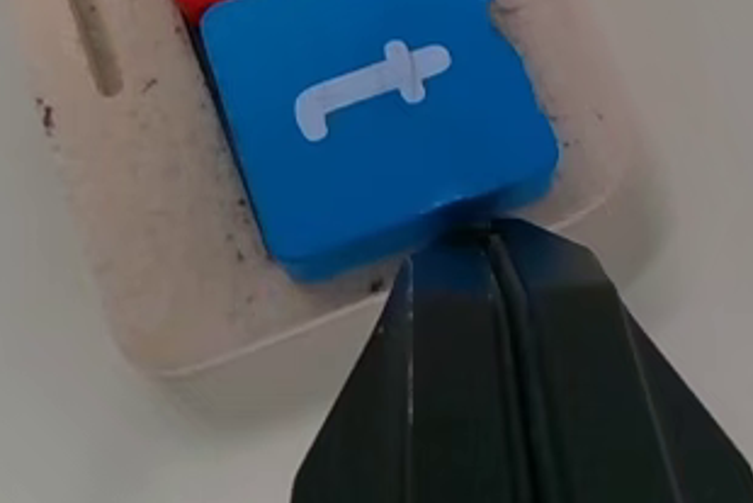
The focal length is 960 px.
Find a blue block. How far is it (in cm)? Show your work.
Position in the image: (385, 117)
Edge pixels: (236, 152), (516, 54)
Apparent span = sqrt((516 - 236)**2 + (152 - 54)**2) = 297 px
Real span ~ 3.1 cm
Distance = focal length * real span / apparent span = 960 * 3.1 / 297 = 10.0 cm
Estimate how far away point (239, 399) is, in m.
0.106
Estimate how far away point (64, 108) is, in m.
0.106
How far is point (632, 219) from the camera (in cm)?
11.0
